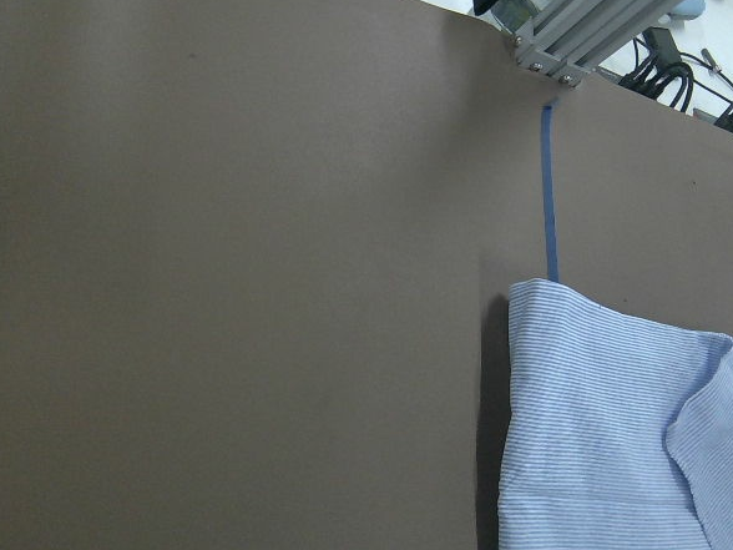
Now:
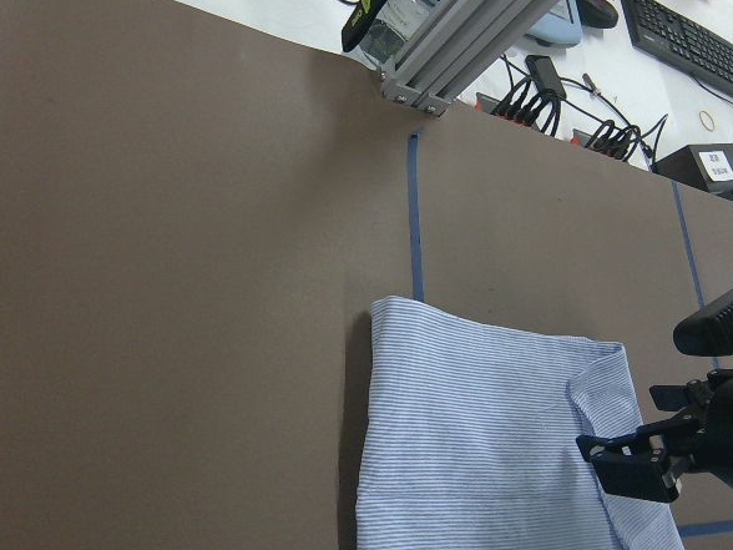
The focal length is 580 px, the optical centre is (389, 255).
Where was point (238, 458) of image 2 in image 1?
[378, 441]
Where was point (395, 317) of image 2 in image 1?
[540, 301]
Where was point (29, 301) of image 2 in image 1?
[176, 265]
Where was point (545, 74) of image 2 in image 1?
[665, 47]
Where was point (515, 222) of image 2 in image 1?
[649, 205]
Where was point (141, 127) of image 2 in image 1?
[281, 88]
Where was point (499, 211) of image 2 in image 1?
[633, 192]
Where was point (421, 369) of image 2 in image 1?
[565, 359]
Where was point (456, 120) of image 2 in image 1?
[591, 92]
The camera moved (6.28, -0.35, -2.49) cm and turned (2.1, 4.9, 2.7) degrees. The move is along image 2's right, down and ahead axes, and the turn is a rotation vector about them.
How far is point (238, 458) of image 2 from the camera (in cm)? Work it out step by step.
Same point in image 1: (378, 441)
Lens distortion: small
With the camera's turn undone = (378, 441) rotated by (-2.1, -4.9, -2.7) degrees = (337, 467)
Shift in x = 337 - 238 = 99 px
Pixels from centre = 337 - 389 = -52 px
Depth = (focal length × move right - pixels from centre × move ahead) / shift = (580 × 6.28 - (-52) × (-2.49)) / 99 = (3642.4 - 129.48) / 99 = 3512.92 / 99 = 35.5 cm
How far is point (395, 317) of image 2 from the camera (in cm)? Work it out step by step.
Same point in image 1: (540, 301)
Lens distortion: small
With the camera's turn undone = (540, 301) rotated by (-2.1, -4.9, -2.7) degrees = (491, 316)
Shift in x = 491 - 395 = 96 px
Pixels from centre = 491 - 389 = 102 px
Depth = (focal length × move right - pixels from centre × move ahead) / shift = (580 × 6.28 - 102 × (-2.49)) / 96 = (3642.4 - (-253.98)) / 96 = 3896.38 / 96 = 40.6 cm
